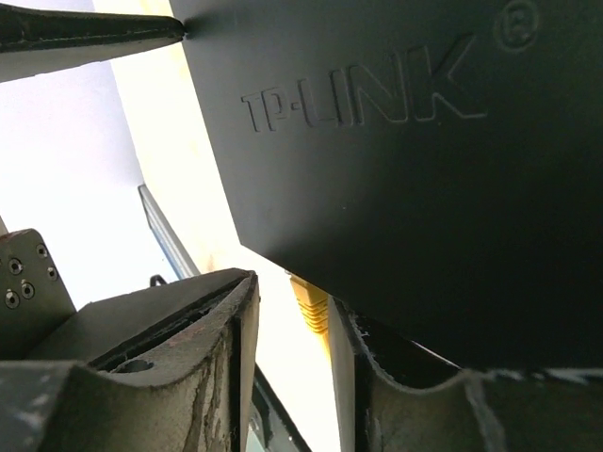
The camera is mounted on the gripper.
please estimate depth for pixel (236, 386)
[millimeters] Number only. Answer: 108
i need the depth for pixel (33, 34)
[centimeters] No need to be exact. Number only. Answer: 10
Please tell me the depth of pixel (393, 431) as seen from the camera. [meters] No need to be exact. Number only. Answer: 0.06
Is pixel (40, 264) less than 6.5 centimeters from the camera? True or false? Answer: false
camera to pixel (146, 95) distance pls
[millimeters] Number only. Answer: 350
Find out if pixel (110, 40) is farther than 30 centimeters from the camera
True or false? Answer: false
